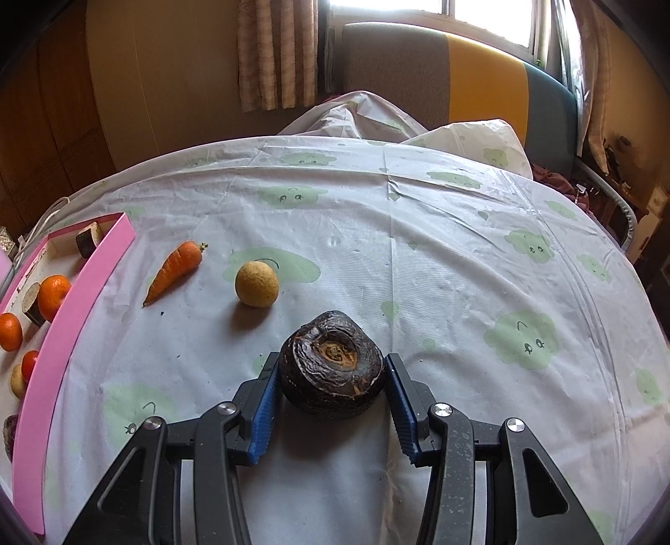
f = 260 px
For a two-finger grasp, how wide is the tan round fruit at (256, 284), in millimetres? 25 mm
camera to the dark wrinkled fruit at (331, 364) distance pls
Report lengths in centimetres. 9.9 cm
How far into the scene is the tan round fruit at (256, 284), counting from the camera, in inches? 5.3 in
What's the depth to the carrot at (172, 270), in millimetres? 153 mm
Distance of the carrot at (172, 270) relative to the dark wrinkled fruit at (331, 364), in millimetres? 130 mm
